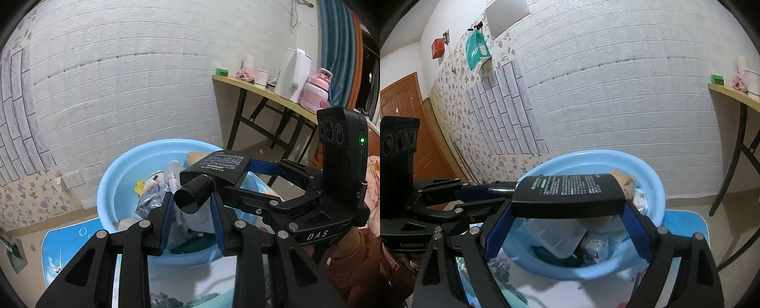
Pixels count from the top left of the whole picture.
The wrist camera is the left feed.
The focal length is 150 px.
estimated 3D distance, the white kettle at column 294, row 73 to the light blue basin at column 111, row 187 - 0.59 m
length of the round black cap at column 193, row 194 - 0.03 m
distance from camera to the white kettle at column 294, row 73 - 0.33 m
the light blue basin at column 111, row 187 depth - 0.22 m
the round black cap at column 193, row 194 grip opening - 0.02 m
